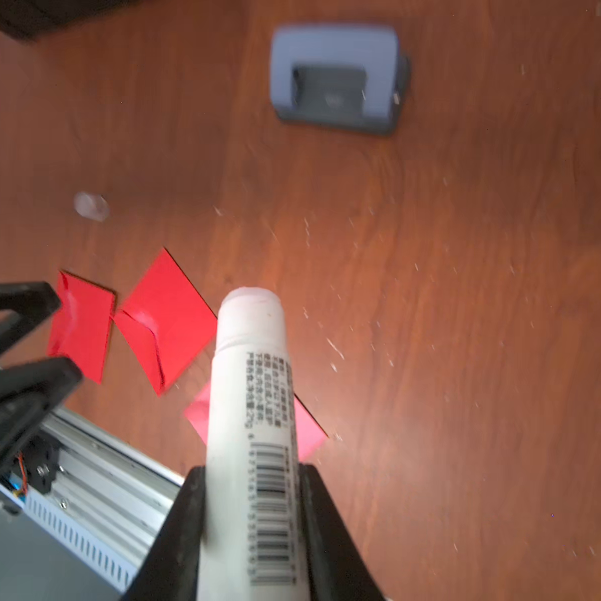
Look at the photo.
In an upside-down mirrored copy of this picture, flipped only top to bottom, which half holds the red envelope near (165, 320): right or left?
left

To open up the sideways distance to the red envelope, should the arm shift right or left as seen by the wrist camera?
right

